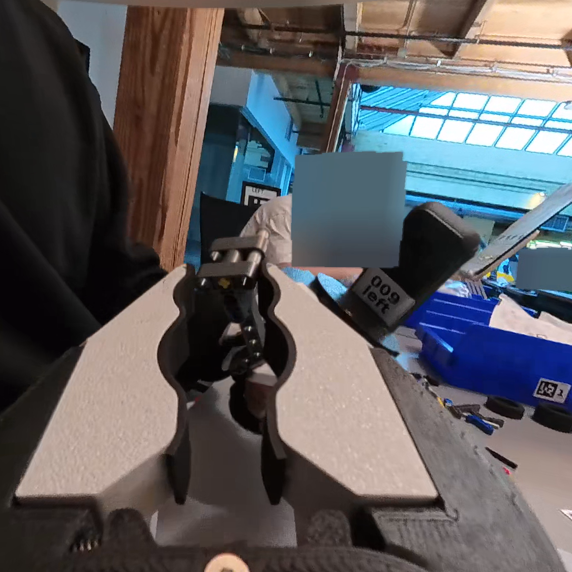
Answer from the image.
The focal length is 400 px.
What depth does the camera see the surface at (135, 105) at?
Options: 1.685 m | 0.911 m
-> 0.911 m
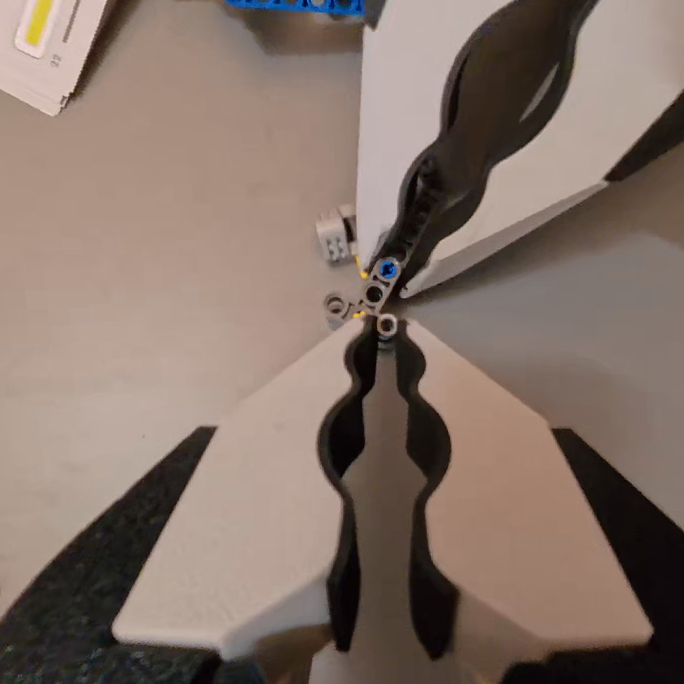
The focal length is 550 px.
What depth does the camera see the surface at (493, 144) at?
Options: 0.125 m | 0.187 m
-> 0.187 m
